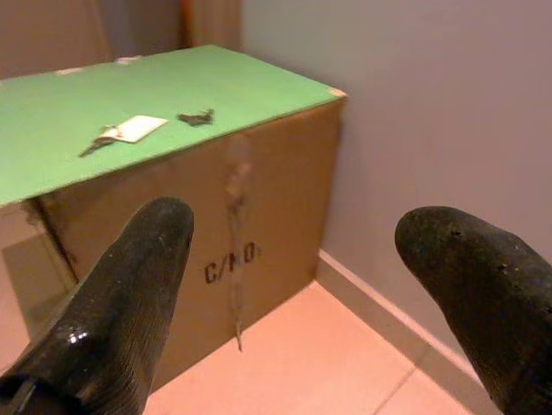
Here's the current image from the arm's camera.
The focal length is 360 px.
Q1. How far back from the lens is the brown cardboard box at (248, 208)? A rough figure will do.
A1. roughly 581mm

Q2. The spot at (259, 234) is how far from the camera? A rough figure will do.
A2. roughly 638mm

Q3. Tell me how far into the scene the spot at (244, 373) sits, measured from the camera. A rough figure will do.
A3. roughly 728mm

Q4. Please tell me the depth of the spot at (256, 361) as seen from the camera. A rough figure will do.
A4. roughly 748mm

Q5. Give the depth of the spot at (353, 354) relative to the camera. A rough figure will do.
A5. roughly 760mm

